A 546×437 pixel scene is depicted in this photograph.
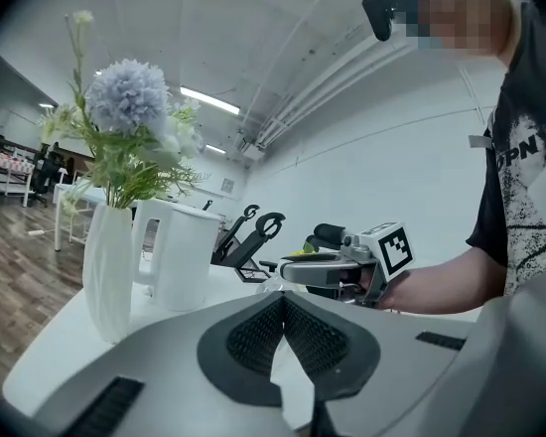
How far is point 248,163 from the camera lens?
6075 millimetres

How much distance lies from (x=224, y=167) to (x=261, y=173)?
2180 millimetres

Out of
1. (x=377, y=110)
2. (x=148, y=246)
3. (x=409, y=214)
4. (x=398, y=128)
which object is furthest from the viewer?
(x=148, y=246)

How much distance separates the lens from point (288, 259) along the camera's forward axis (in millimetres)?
240

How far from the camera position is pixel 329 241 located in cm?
134.7

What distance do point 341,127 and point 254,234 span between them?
188.9 cm

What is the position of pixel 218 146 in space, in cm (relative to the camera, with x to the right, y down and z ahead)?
(-210.6, -277.1, 533.9)

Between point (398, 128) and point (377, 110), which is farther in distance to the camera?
point (377, 110)

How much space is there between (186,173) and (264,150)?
444.9 centimetres

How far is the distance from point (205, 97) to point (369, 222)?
3.286m

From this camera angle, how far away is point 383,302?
0.612 feet

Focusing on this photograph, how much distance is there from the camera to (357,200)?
130.1cm

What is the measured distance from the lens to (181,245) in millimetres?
285

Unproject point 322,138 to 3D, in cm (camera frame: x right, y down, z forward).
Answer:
(75.2, -124.8, 209.8)

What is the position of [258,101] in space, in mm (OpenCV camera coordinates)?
(-371, -2762, 3034)

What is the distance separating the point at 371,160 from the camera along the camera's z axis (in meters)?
1.237

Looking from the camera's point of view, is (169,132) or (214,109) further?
(214,109)

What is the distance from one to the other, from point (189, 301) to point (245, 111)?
439.4cm

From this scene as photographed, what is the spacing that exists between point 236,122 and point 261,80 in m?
1.888

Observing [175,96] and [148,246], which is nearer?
[148,246]

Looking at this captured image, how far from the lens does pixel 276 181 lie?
3.289 metres

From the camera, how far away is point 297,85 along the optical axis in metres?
2.191

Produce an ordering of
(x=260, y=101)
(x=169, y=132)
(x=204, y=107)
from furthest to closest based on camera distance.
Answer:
(x=204, y=107) > (x=260, y=101) > (x=169, y=132)
